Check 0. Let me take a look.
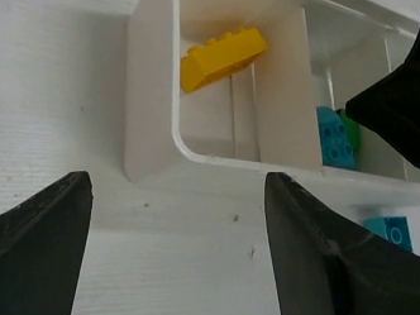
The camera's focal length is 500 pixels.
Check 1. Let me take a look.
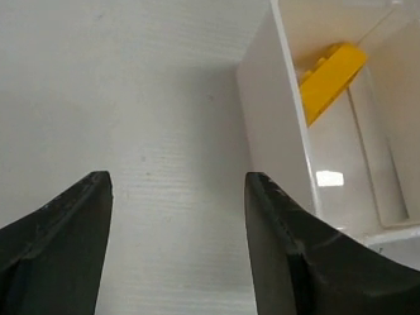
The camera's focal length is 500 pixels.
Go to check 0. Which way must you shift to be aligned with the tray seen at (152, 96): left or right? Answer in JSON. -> {"answer": "left"}
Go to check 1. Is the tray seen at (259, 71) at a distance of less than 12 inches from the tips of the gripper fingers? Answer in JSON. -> {"answer": true}
